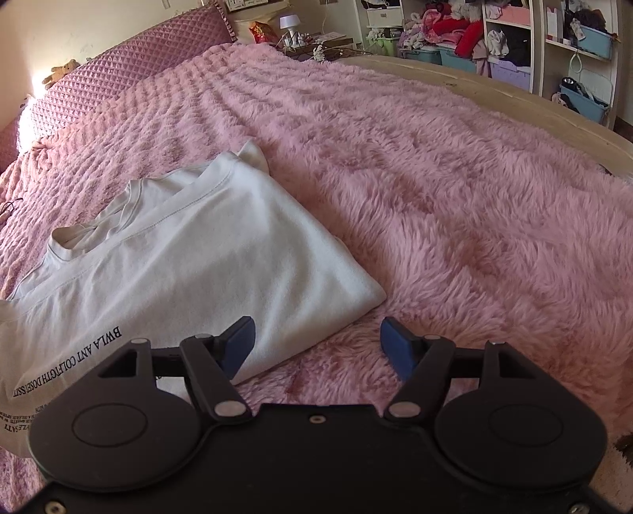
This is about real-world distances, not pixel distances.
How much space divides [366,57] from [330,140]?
105.0cm

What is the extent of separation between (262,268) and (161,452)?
161mm

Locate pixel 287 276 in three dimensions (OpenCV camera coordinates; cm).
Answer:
(-2.0, 1.4, 19.1)

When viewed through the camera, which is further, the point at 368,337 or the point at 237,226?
the point at 237,226

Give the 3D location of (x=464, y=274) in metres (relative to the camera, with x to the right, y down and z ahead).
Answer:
(0.086, 0.012, 0.157)

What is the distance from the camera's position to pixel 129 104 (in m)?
1.18

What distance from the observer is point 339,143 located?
0.29 metres

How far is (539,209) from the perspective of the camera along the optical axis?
0.553 feet

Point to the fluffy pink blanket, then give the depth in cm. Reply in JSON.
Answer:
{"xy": [454, 189], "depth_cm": 20.5}

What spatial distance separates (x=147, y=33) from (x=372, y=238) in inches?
82.29

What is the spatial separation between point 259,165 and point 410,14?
2.32m

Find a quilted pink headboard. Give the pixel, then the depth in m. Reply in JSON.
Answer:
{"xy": [118, 67], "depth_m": 1.246}

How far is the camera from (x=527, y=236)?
0.526ft

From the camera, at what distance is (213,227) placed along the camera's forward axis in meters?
0.23

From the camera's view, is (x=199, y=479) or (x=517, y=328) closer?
(x=199, y=479)

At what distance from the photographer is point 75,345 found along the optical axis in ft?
0.58

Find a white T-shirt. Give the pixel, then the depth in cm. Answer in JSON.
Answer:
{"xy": [206, 253], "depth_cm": 21.5}

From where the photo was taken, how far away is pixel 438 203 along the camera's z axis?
8.09 inches

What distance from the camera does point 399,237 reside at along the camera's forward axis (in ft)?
0.63

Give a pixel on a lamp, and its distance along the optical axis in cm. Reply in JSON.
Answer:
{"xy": [288, 23], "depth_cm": 113.7}

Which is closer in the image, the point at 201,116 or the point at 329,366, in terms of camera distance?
the point at 329,366

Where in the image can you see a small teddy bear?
[59,73]
